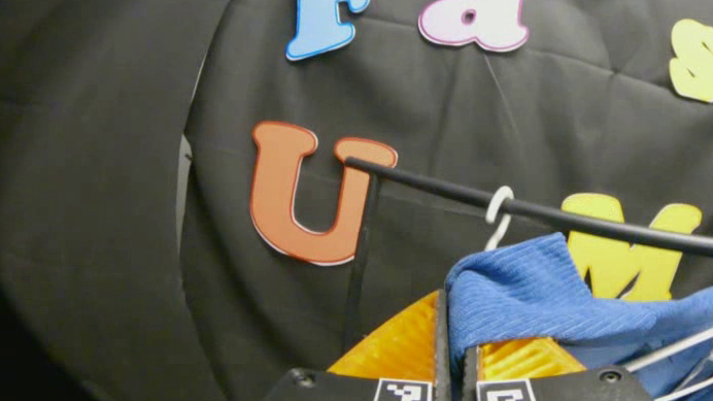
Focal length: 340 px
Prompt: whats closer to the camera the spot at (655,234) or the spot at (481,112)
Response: Closer: the spot at (655,234)

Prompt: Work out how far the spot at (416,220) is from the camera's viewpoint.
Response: Approximately 566mm.

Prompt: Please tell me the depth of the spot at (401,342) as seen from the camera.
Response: Close to 102mm.

